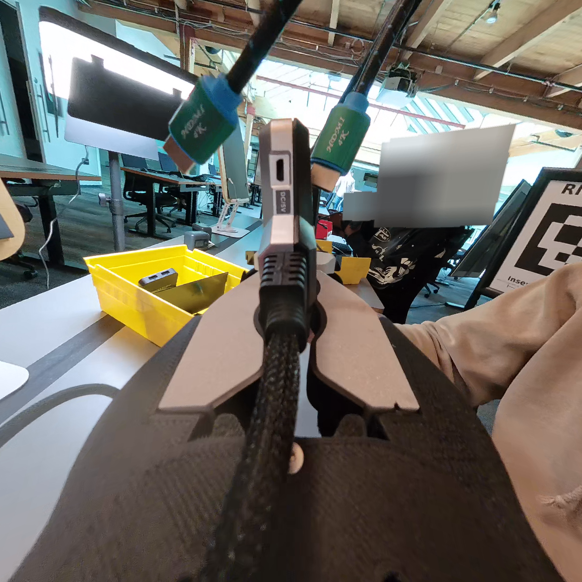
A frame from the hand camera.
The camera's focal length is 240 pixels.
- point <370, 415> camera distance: 0.06m.
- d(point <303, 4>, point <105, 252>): 4.39m.
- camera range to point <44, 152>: 3.96m.
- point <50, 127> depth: 3.99m.
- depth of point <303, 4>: 3.52m.
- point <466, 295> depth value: 3.60m.
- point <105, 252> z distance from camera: 2.45m.
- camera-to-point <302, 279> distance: 0.08m.
